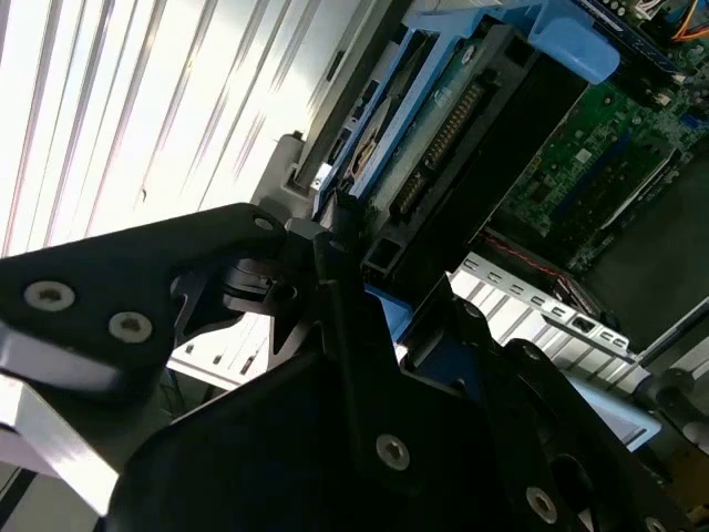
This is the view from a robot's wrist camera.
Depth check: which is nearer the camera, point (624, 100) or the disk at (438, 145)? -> disk at (438, 145)
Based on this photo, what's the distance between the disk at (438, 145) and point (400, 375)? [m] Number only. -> 0.066
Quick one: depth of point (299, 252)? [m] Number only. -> 0.122
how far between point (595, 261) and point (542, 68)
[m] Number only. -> 0.468
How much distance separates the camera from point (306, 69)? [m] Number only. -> 0.416
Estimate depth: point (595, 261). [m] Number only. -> 0.506
